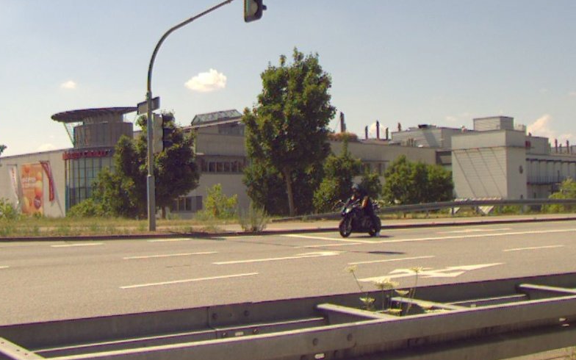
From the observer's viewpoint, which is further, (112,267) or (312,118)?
(312,118)

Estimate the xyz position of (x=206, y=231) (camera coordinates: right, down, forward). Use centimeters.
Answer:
(-239, 143, 2110)

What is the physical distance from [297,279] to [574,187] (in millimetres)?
43483

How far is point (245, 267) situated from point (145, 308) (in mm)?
4477

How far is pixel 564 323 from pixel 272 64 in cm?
3214

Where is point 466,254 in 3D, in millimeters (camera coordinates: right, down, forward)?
(3627, 1483, 15865)

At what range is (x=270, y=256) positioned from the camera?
1452 centimetres

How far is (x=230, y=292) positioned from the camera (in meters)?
9.48

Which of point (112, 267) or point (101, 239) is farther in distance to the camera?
point (101, 239)

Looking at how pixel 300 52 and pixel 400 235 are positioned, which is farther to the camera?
pixel 300 52

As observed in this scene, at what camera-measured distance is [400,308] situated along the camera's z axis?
4.70 metres

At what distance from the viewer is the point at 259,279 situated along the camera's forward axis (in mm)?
10820

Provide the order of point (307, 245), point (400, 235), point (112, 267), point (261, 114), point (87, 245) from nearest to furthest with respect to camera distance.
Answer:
point (112, 267), point (87, 245), point (307, 245), point (400, 235), point (261, 114)

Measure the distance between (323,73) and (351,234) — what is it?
16.4 m

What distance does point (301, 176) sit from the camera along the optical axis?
51.7 metres

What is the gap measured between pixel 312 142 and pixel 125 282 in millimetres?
25222

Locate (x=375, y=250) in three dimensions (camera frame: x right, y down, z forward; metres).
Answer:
(1.82, 1.47, 16.17)

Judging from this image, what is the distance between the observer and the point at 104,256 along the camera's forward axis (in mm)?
13640

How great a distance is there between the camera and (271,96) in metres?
35.6

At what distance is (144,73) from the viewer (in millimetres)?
21395

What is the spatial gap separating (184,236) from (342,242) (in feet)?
13.6

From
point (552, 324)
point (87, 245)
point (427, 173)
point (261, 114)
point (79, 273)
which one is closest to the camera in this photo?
point (552, 324)

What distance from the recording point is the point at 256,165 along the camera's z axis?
52.2 m
